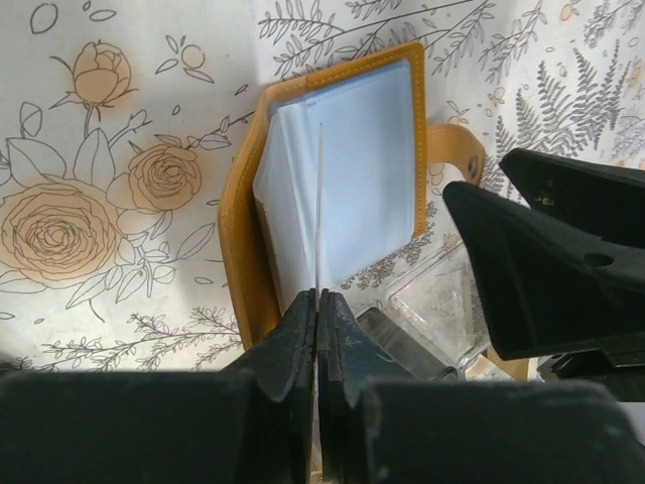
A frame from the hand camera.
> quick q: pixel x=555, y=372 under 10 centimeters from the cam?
No
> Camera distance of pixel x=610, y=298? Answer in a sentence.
The z-distance from the camera to pixel x=610, y=298 is 13.8 centimeters.
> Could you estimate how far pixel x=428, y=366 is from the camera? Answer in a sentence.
The camera's distance to pixel x=428, y=366 comes out to 22.1 centimeters.
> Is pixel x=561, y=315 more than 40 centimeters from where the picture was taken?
No
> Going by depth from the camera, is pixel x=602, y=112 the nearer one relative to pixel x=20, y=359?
No
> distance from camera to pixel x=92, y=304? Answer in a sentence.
The camera is separated from pixel x=92, y=304 by 16.9 centimeters.
